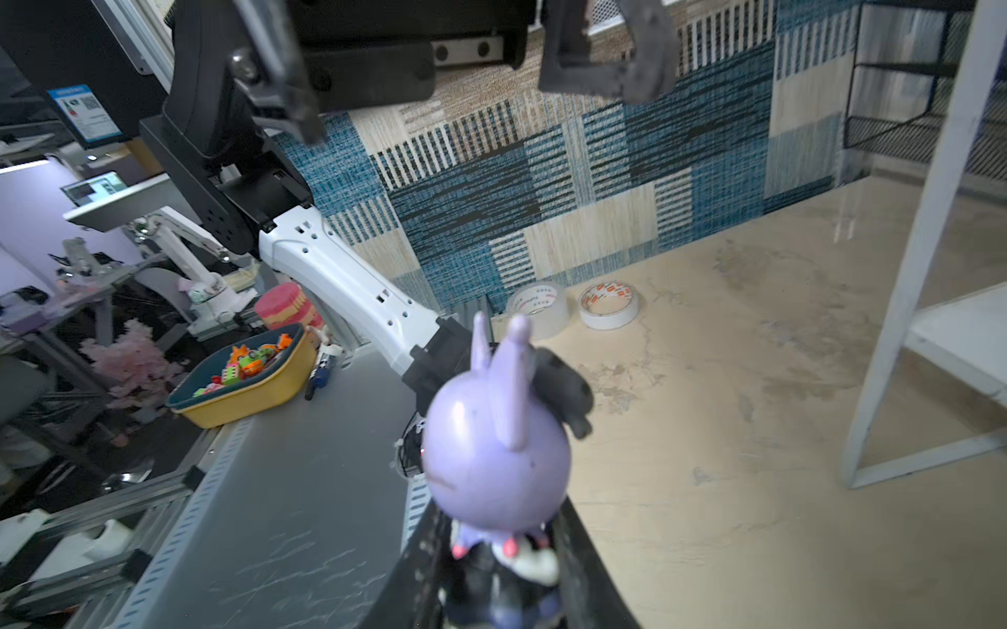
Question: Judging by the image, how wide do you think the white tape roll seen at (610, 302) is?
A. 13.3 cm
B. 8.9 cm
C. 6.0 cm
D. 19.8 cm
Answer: B

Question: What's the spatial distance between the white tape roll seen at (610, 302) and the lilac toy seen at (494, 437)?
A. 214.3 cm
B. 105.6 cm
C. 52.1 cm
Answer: C

